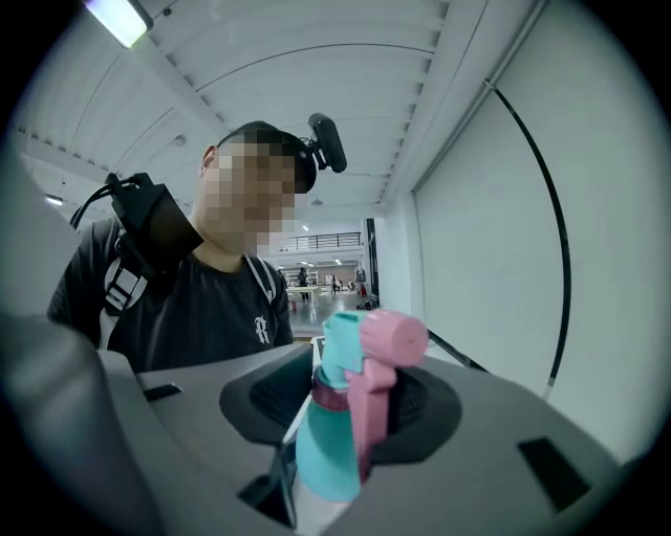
**Question:** How far into the scene is the surface at <434, 159>, counting from the camera in m?
**Answer:** 1.42 m

**Question:** How far into the scene is the surface at <386, 245>, counting from the camera in m?
**Answer:** 3.45 m

**Question:** How far into the scene is the surface at <384, 296>, counting from the camera in m?
**Answer:** 3.93 m

**Question:** How far into the scene is the surface at <475, 284>, counting from the camera in m?
**Answer:** 1.10 m

**Question:** How far into the scene is the surface at <343, 181>, counting from the camera in m?
**Answer:** 2.48 m

